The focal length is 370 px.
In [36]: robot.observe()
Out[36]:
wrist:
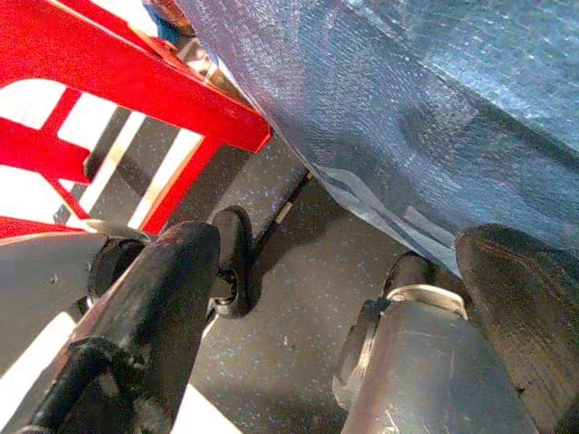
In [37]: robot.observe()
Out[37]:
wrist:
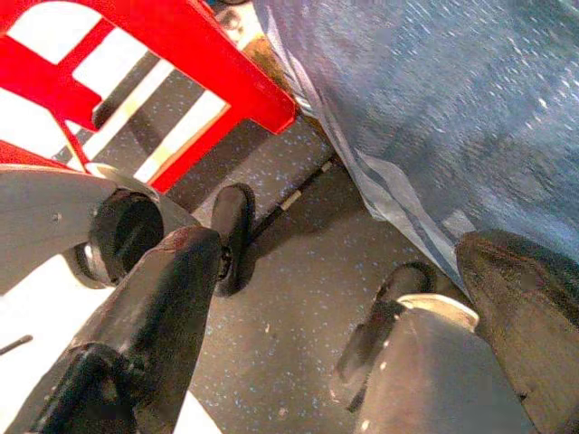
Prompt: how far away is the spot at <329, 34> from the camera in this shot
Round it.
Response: about 21 cm

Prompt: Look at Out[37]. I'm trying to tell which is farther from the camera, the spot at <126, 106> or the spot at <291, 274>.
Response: the spot at <126, 106>

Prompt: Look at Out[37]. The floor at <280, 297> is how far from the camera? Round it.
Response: about 66 cm

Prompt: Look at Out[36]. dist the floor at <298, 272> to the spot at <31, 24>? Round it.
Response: about 50 cm

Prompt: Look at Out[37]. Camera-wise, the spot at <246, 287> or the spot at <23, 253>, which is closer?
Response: the spot at <23, 253>

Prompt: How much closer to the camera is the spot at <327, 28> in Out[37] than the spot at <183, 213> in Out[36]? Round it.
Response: 51 cm

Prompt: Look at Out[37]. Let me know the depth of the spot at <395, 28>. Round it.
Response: about 16 cm

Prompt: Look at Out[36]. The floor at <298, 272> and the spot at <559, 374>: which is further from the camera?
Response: the floor at <298, 272>

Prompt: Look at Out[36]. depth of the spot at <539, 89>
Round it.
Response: about 9 cm

